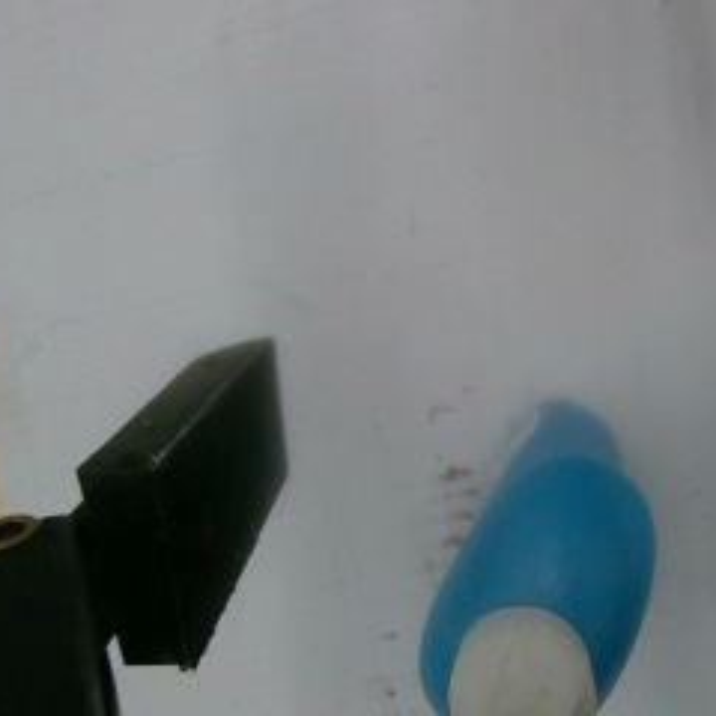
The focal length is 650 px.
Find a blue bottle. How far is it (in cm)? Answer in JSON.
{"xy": [535, 616], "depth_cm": 15.0}
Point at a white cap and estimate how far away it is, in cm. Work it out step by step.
Pixel: (523, 663)
Opposite edges: (457, 662), (589, 662)
Apparent span = 589 - 457 = 132 px
Real span: about 2.9 cm
Distance from the camera = focal length * real span / apparent span = 650 * 2.9 / 132 = 14.3 cm
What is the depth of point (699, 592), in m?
0.32
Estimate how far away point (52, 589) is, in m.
0.06
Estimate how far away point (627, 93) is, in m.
0.31
